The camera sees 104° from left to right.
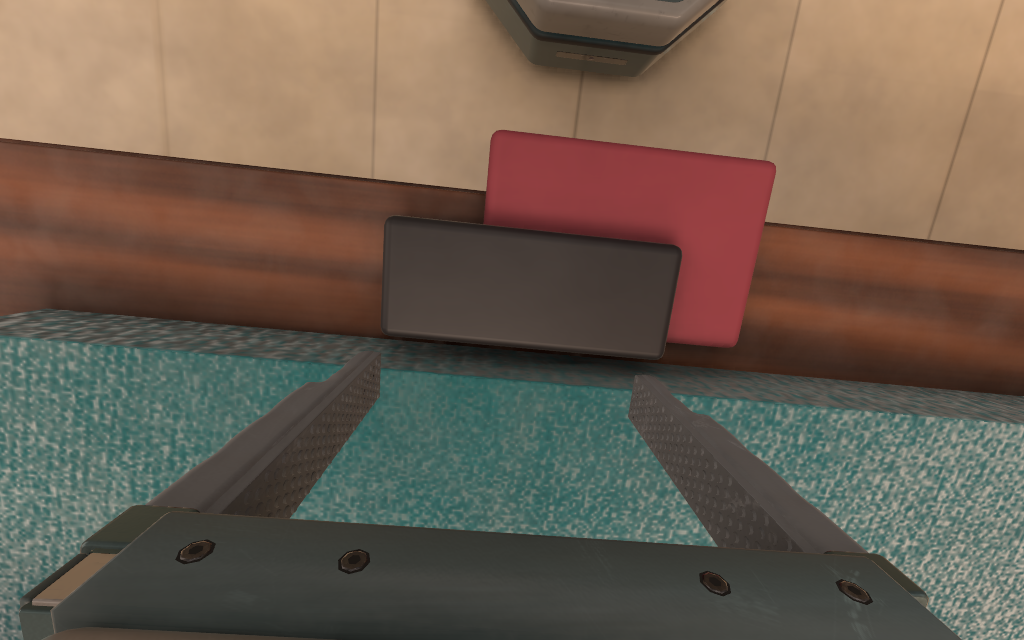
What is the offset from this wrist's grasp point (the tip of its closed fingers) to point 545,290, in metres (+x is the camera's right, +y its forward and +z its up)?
(0.027, 0.088, 0.055)

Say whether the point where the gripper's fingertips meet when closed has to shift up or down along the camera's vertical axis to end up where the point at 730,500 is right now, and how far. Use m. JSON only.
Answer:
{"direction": "down", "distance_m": 0.020}

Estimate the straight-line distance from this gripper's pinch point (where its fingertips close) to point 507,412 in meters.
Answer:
0.09

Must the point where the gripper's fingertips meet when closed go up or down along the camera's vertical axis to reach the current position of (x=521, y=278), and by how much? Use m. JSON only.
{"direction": "up", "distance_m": 0.064}

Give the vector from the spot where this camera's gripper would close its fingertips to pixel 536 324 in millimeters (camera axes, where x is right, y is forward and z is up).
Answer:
(20, 94, 30)

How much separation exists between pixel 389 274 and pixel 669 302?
0.21m

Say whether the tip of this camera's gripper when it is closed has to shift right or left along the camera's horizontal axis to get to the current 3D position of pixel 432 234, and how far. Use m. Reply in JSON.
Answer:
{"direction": "left", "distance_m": 0.054}

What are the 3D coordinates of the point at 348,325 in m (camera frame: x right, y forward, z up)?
(-0.142, 0.348, -0.005)

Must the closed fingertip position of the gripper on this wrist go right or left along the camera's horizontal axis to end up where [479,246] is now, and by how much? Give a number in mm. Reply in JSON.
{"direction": "left", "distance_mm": 21}

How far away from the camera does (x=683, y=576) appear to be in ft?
0.22

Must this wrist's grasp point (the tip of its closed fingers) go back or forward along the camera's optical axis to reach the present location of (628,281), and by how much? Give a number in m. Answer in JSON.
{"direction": "forward", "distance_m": 0.089}

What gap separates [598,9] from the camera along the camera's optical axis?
0.63m

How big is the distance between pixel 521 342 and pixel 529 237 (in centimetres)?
7.8

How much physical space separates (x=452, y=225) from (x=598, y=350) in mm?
142

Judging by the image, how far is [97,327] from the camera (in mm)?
302

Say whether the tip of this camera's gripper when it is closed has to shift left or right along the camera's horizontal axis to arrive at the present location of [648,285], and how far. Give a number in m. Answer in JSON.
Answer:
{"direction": "right", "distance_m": 0.103}

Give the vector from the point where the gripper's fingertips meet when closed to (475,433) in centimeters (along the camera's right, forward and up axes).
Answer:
(-2.4, 8.6, -4.9)

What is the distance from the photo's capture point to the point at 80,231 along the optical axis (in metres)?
0.33

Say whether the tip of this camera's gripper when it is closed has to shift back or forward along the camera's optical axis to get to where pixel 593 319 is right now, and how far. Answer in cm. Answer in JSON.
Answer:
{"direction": "forward", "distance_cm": 9.4}

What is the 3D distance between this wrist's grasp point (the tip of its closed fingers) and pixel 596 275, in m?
0.13
